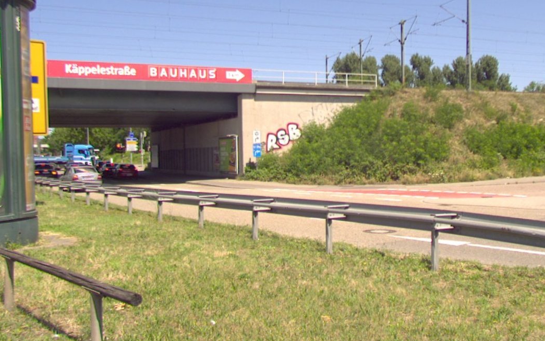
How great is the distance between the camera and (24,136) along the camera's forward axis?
9.28m

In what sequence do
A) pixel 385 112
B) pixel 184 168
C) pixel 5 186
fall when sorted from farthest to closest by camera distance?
1. pixel 184 168
2. pixel 385 112
3. pixel 5 186

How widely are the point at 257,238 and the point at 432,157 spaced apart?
2328cm

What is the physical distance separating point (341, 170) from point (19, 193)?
23545 millimetres

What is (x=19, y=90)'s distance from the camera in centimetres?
915

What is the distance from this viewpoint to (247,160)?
37.8 m

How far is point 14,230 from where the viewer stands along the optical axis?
8948 mm

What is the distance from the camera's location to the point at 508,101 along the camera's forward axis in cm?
4225

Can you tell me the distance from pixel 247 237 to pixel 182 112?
29.5 m

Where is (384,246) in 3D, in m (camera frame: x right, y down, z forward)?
(2.08, 1.37, 9.52)

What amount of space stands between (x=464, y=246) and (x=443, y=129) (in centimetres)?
2714

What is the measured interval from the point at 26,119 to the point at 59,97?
2873 cm

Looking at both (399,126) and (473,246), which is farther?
(399,126)

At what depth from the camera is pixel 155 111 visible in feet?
124

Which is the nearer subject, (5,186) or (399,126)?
(5,186)

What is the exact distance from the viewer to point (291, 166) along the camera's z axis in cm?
3383

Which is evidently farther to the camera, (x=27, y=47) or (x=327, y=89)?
(x=327, y=89)

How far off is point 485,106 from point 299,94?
14.2 m

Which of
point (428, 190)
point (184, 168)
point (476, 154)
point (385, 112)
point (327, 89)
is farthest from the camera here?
point (184, 168)

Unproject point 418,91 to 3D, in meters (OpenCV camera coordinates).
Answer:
(11.69, -6.18, 40.63)

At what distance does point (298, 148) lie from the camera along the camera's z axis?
35238 mm

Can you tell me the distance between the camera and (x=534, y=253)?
8399 millimetres

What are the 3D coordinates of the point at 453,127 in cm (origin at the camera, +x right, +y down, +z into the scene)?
(1276, -292, 3553)
